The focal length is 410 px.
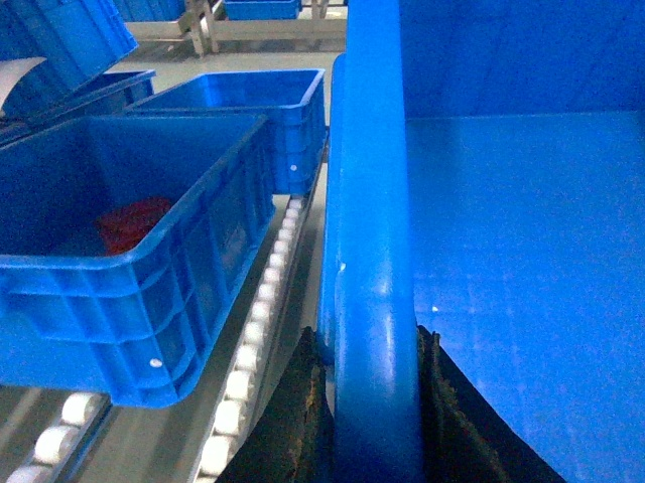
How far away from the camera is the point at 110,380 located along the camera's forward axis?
1.152 feet

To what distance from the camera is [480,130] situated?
0.984 ft

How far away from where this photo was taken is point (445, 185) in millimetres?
281

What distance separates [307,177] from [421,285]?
0.522 metres

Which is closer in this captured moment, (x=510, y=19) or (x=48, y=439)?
(x=510, y=19)

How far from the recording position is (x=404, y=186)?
9.3 centimetres

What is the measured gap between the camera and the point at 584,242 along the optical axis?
0.255 meters

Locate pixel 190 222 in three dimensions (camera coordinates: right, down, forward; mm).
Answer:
(-130, -26, 375)

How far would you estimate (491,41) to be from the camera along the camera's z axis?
24.4cm

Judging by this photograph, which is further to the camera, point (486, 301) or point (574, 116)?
point (574, 116)

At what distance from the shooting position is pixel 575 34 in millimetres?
234

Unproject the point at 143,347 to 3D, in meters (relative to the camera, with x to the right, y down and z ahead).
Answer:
(-0.155, 0.081, 0.335)

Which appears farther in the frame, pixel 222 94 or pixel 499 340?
pixel 222 94

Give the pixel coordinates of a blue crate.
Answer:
[131,252]

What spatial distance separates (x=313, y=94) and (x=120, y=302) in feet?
1.986

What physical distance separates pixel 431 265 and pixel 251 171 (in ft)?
1.234

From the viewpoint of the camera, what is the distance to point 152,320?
0.323 m
